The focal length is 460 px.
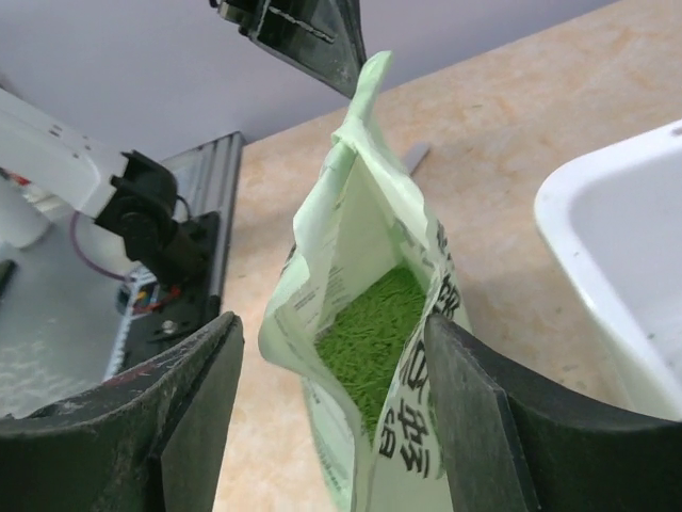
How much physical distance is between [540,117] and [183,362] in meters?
0.539

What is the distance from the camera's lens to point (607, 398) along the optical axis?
1.019 feet

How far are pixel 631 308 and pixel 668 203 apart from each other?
0.285 feet

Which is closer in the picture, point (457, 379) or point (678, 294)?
point (457, 379)

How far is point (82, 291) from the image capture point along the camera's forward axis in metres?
0.636

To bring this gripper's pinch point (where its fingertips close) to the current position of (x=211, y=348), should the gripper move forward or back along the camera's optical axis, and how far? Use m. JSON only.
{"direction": "back", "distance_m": 0.035}

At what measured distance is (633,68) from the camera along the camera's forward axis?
0.526m

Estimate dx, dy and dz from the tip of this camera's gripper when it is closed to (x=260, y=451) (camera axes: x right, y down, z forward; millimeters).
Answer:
(-66, 141, 234)

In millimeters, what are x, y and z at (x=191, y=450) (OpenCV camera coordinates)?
(-32, 41, 97)

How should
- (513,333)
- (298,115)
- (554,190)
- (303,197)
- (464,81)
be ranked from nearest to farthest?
(554,190) → (513,333) → (303,197) → (464,81) → (298,115)

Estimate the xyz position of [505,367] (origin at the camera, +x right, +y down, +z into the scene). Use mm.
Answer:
(35, 24, 97)

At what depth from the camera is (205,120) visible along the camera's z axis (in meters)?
0.776

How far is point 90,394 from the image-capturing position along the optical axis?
0.084 meters

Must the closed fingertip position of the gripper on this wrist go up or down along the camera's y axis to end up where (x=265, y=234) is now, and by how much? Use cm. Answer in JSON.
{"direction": "up", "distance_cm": 4.9}

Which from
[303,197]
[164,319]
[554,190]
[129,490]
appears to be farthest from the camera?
[303,197]

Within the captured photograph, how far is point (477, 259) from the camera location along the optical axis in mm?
429

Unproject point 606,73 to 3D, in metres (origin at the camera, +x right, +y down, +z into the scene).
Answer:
(0.317, -0.218, 0.540)

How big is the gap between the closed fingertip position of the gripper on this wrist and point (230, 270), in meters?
0.428

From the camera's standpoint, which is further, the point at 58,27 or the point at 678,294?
the point at 58,27

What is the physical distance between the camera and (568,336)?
34.9cm

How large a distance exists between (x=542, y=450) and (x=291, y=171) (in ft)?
2.005

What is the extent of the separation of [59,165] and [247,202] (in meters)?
0.246

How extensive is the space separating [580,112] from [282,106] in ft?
1.488

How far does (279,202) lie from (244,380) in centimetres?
25.6

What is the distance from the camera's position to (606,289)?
0.205m

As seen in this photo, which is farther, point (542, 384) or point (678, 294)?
point (678, 294)

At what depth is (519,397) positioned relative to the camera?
81 mm
